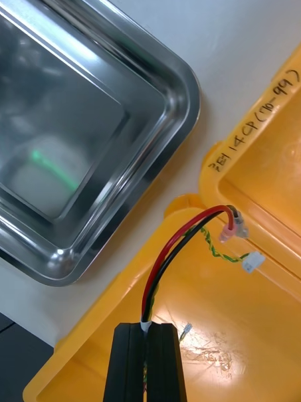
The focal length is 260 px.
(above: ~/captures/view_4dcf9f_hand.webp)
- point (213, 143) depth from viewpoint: 243 millimetres
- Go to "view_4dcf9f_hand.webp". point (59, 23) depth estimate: 224 millimetres
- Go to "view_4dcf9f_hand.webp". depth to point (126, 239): 283 millimetres
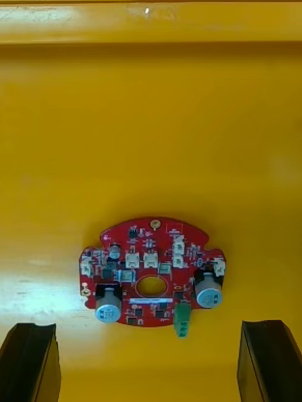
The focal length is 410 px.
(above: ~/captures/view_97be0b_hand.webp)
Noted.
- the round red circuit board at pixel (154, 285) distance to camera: 275 millimetres
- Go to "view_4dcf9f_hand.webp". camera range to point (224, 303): 293 millimetres
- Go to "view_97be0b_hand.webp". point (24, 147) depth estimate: 237 millimetres
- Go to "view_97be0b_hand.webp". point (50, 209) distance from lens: 255 millimetres
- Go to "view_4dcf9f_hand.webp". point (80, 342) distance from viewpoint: 252 millimetres
